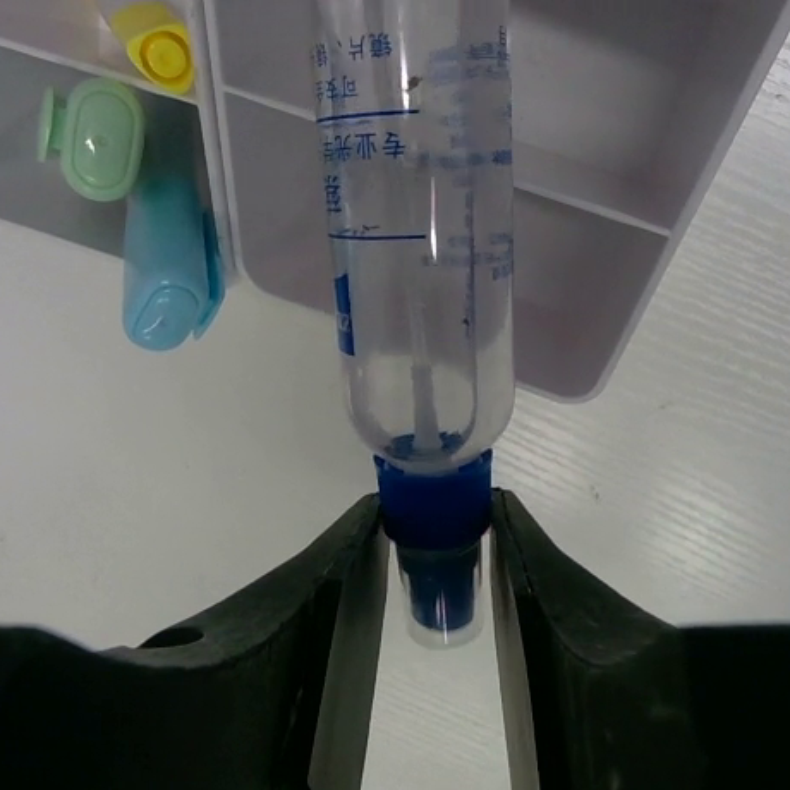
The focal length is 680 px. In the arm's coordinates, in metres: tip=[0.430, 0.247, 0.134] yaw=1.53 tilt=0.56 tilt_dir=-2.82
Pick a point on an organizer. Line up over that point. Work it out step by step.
Organizer: at (632, 88)
Going straight down, the gripper lands at: (438, 502)
Gap right in the image ≈ 0.036 m
Gap up in the image ≈ 0.090 m
Image right, in the arm's axes = (cos(yaw), sin(yaw)) = (cos(1.53), sin(1.53)) = (0.041, 0.999)
Image up, in the arm's axes = (-sin(yaw), cos(yaw)) = (-0.999, 0.041)
Move = gap right × image right + gap up × image up = 0.036 × (0.041, 0.999) + 0.090 × (-0.999, 0.041) = (-0.088, 0.040) m
Goal = tip + move = (0.430, 0.247) + (-0.088, 0.040) = (0.342, 0.287) m
Distance to move = √((-0.088)² + 0.040²) = 0.097 m
Lined up before the move (within 0.02 m)? 0.097 ≥ 0.02, so no
